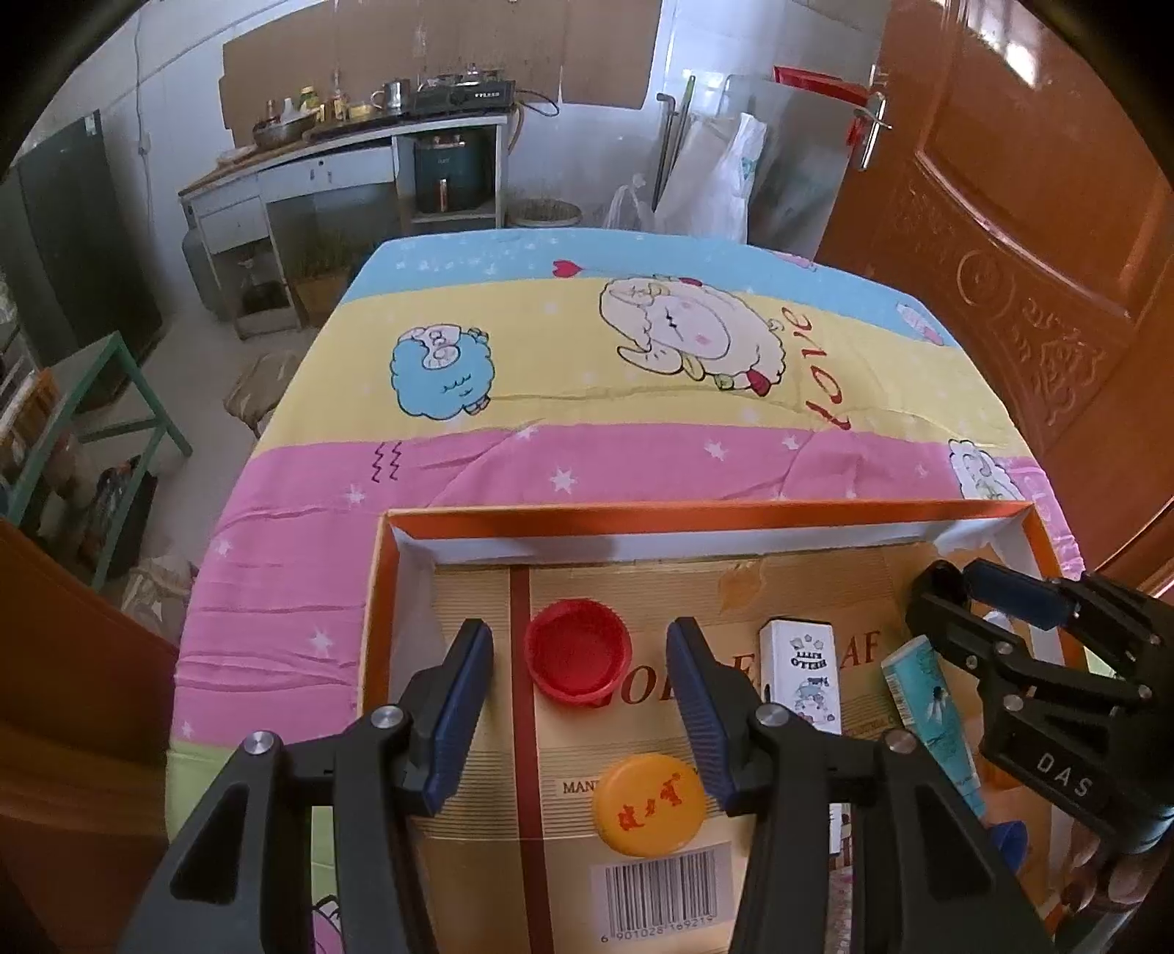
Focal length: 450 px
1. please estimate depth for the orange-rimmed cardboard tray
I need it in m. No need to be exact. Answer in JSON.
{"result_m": 0.09}
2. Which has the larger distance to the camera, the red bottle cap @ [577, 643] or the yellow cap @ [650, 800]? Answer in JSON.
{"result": "red bottle cap"}
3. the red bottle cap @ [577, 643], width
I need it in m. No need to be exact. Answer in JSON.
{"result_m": 0.03}
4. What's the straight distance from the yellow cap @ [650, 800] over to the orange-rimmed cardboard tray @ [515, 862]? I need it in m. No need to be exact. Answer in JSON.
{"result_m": 0.04}
